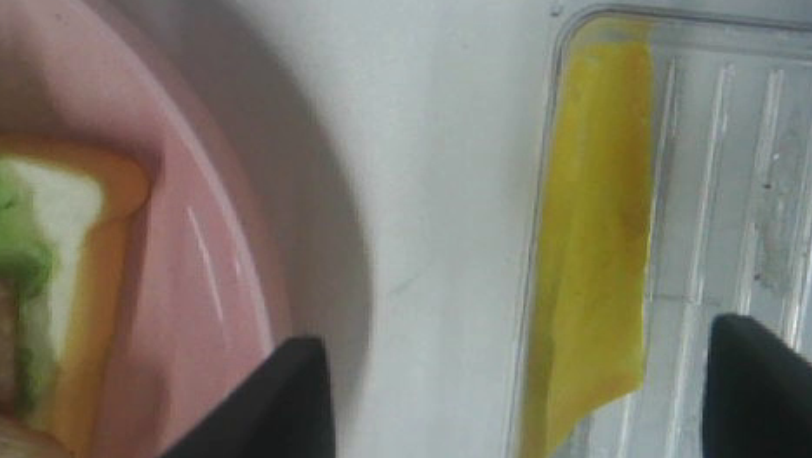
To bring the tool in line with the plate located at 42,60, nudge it left.
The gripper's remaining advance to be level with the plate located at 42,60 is 96 mm.
